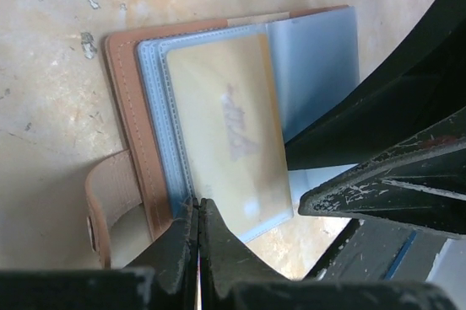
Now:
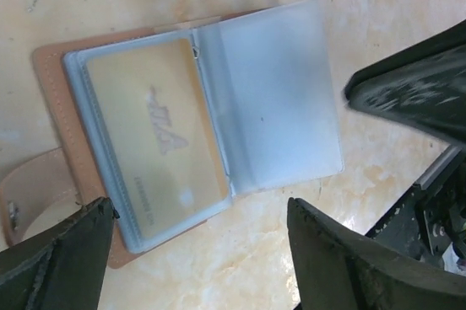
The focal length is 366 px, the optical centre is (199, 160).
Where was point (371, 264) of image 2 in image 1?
on the gripper
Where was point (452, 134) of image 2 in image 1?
moved
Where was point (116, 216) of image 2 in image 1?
moved
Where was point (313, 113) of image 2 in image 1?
moved
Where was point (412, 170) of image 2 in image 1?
hidden
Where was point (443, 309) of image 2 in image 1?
on the gripper
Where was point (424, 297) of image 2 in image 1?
on the gripper
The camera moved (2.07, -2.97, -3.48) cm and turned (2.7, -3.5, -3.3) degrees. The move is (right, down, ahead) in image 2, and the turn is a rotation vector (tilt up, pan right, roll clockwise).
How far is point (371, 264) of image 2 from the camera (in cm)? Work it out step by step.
Same point in image 1: it moves with the camera, so can't triangulate
Depth by eye: about 8.1 cm
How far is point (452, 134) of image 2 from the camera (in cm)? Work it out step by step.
Same point in image 1: it moved, so can't triangulate
Depth by eye: about 14.8 cm
